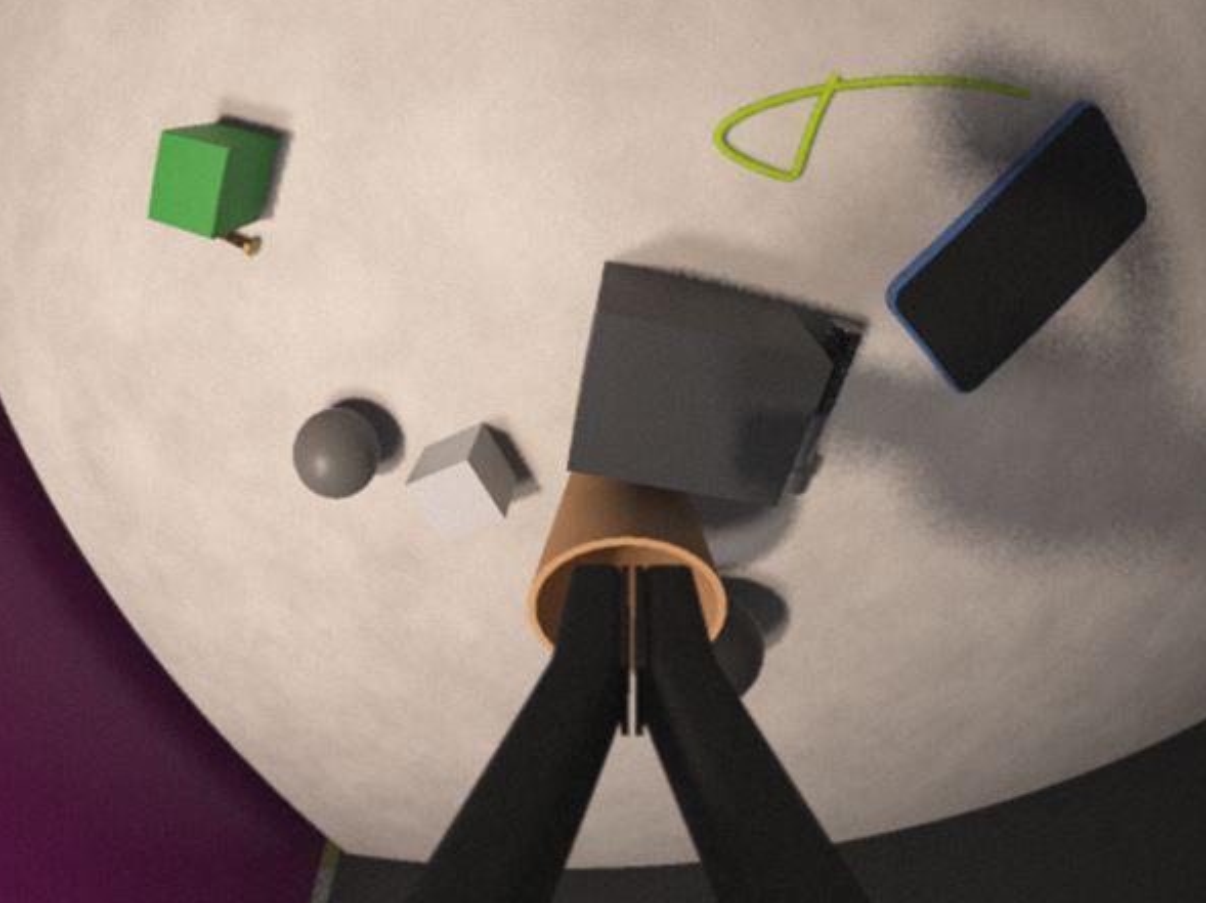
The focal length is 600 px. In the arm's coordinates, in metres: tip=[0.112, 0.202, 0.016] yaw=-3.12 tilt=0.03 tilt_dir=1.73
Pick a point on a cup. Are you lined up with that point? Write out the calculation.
Cup: at (621, 521)
Going straight down, the gripper lands at: (628, 412)
Gap right in the picture ≈ -0.003 m
Gap up in the picture ≈ -0.035 m
Picture right, in the arm's axes = (cos(yaw), sin(yaw)) = (cos(-3.12), sin(-3.12)) = (-1.000, -0.022)
Picture up, in the arm's axes = (-sin(yaw), cos(yaw)) = (0.022, -1.000)
Move = gap right × picture right + gap up × picture up = -0.003 × (-1.000, -0.022) + (-0.035) × (0.022, -1.000) = (0.002, 0.035) m
Goal = tip + move = (0.112, 0.202) + (0.002, 0.035) = (0.114, 0.237) m
Length of the move = √(0.002² + 0.035²) = 0.035 m
Lined up (within 0.02 m)? 0.035 ≥ 0.02, so no
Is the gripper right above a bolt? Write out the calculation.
Bolt: at (842, 355)
Going straight down, the gripper lands at: (628, 412)
Gap right in the picture ≈ 0.090 m
Gap up in the picture ≈ 0.001 m
Picture right, in the arm's axes = (cos(yaw), sin(yaw)) = (cos(-3.12), sin(-3.12)) = (-1.000, -0.022)
Picture up, in the arm's axes = (-sin(yaw), cos(yaw)) = (0.022, -1.000)
Move = gap right × picture right + gap up × picture up = 0.090 × (-1.000, -0.022) + 0.001 × (0.022, -1.000) = (-0.090, -0.003) m
Goal = tip + move = (0.112, 0.202) + (-0.090, -0.003) = (0.022, 0.199) m
Length of the move = √((-0.090)² + (-0.003)²) = 0.090 m
Lined up (within 0.02 m)? 0.090 ≥ 0.02, so no
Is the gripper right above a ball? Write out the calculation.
Ball: at (336, 453)
Going straight down, the gripper lands at: (628, 412)
Gap right in the picture ≈ -0.127 m
Gap up in the picture ≈ -0.035 m
Picture right, in the arm's axes = (cos(yaw), sin(yaw)) = (cos(-3.12), sin(-3.12)) = (-1.000, -0.022)
Picture up, in the arm's axes = (-sin(yaw), cos(yaw)) = (0.022, -1.000)
Move = gap right × picture right + gap up × picture up = -0.127 × (-1.000, -0.022) + (-0.035) × (0.022, -1.000) = (0.126, 0.038) m
Goal = tip + move = (0.112, 0.202) + (0.126, 0.038) = (0.238, 0.240) m
Length of the move = √(0.126² + 0.038²) = 0.132 m
Lined up (within 0.02 m)? 0.132 ≥ 0.02, so no
